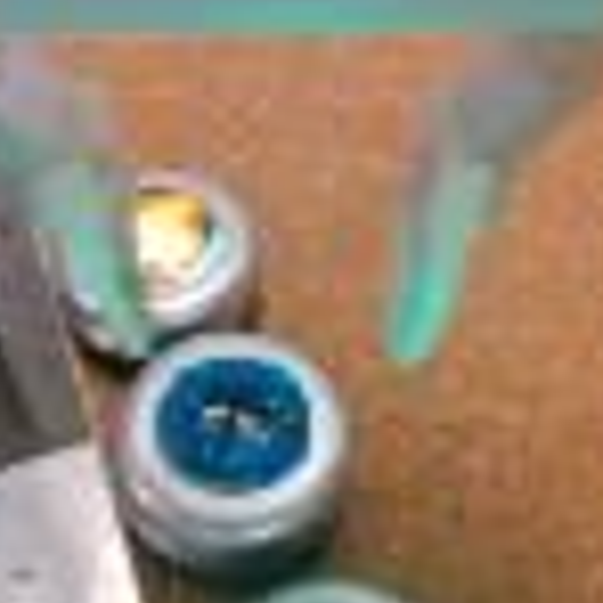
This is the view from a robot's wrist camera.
Is it pixel [444, 61] or pixel [61, 378] that's closer to the camera?
Pixel [444, 61]
Would you say pixel [28, 468] lies more than 2 meters from where the camera is?
No
Pixel [44, 444] — depth (meters)?
1.713 meters
Work out how far pixel [444, 61] is from pixel [183, 411]. Use meters.
0.240 meters
Assess if pixel [183, 411] is at a larger distance from the camera than pixel [525, 256].
No
Find the depth of pixel [142, 101]. Use meters.
0.384 meters
